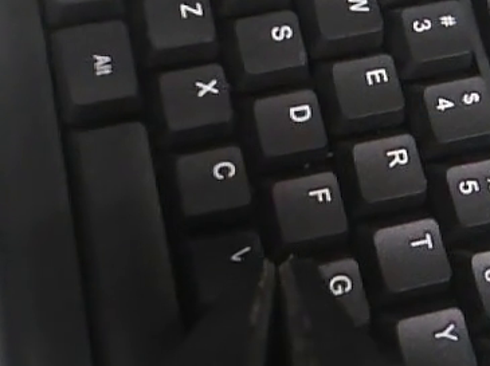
1. How far is the keyboard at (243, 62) from the end effector fingertips?
[A] 2.4 inches
[B] 1.1 inches
[C] 0.5 inches
A
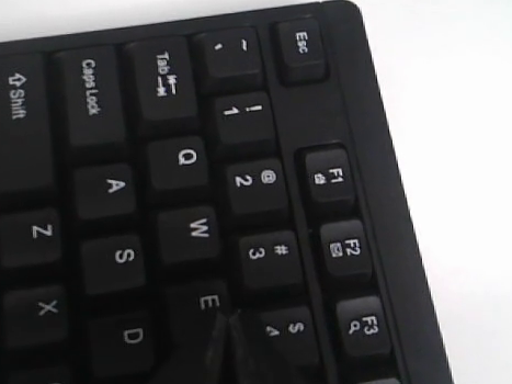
2. How far is the keyboard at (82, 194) from the end effector fingertips?
[A] 2.3 inches
[B] 1.3 inches
[C] 3.8 inches
A
